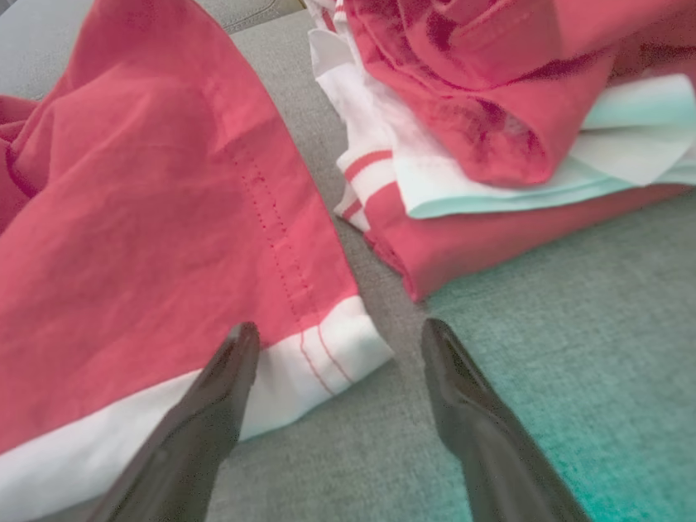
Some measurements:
From the camera, how far is the garment at pixel 77,276?

10.0 cm

Give me the depth of pixel 277,126.

12.0 cm

Compute the depth of pixel 197,447 in camera coordinates.

6.9 cm

distance camera pixel 417,334

10.2 cm

So is pixel 381,387 further from the camera than 20 cm, would you say?

nope

Find the depth of pixel 242,86.

12.4 cm

